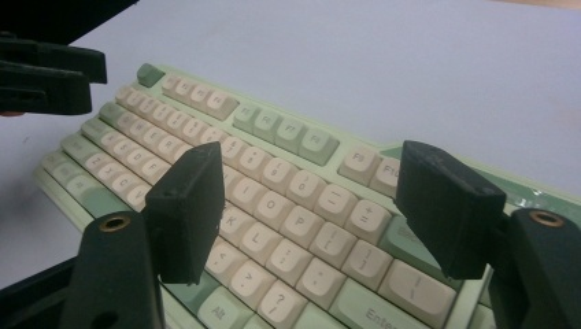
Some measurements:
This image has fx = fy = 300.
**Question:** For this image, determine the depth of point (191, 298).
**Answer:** approx. 14.4 centimetres

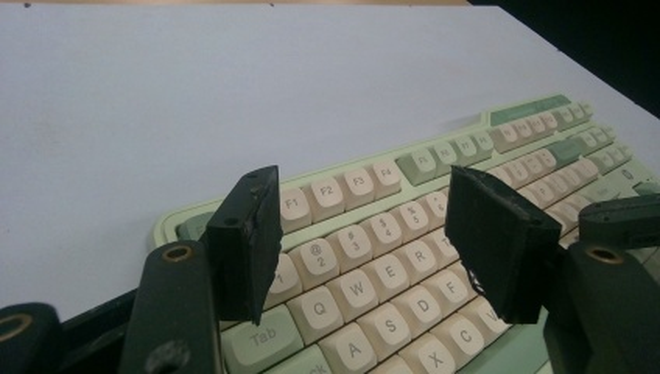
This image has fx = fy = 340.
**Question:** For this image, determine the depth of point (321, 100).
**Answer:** approx. 26.8 centimetres

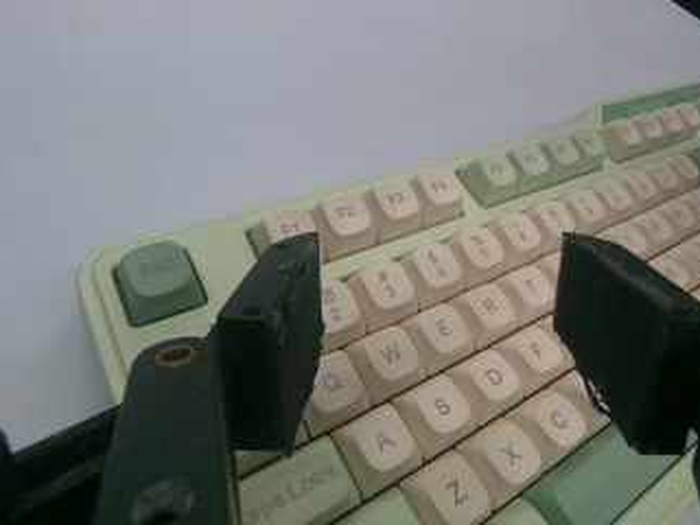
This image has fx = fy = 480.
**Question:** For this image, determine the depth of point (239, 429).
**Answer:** approx. 7.6 centimetres

